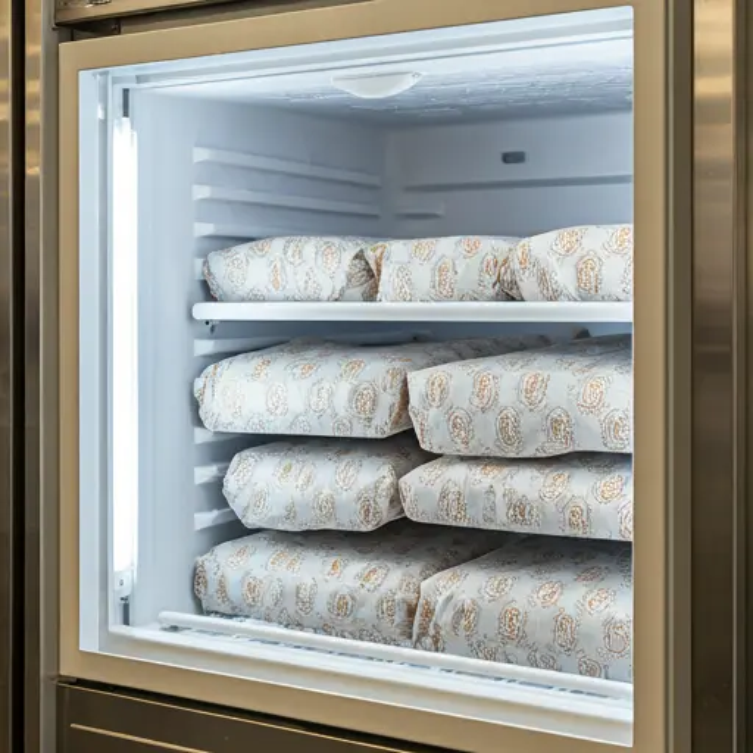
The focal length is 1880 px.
From the lens, pixel (194, 77) is about 2.2 m away.
The depth of the white plastic trim near (393, 681) is 2.0 m.
Pixel (694, 256) is at a depth of 1.8 m.
